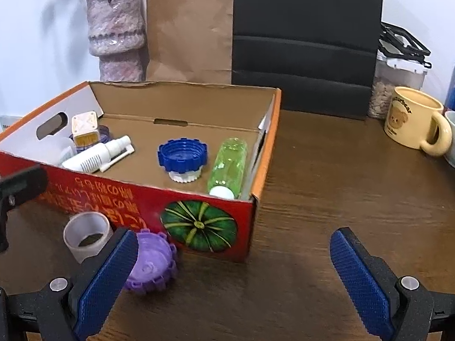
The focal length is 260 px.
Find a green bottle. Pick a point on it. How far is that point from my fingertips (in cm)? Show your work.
Where the fingertips would meet: pixel (236, 227), depth: about 12.9 cm
Green bottle: pixel (225, 182), depth: about 24.2 cm
Ahead = object depth - fingertip depth = 24.2 - 12.9 = 11.3 cm
Right of the fingertips: about -1.0 cm
Down from the fingertips: about -1.1 cm
Distance = sqrt(ahead^2 + right^2 + down^2) = sqrt(11.3^2 + (-1.0)^2 + (-1.1)^2) = 11.4 cm
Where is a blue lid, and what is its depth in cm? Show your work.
Location: (179, 155)
Edge pixels: (158, 155), (207, 155)
Apparent size = 207 - 158 = 49 px
Physical size: about 5.2 cm
Distance = focal length * physical size / apparent size = 260 * 5.2 / 49 = 27.6 cm
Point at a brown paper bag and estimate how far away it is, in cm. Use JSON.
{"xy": [189, 7], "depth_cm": 45.2}
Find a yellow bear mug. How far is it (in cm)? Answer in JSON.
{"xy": [415, 117], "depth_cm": 33.2}
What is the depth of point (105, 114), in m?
0.42
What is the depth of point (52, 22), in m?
0.58
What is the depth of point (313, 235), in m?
0.22
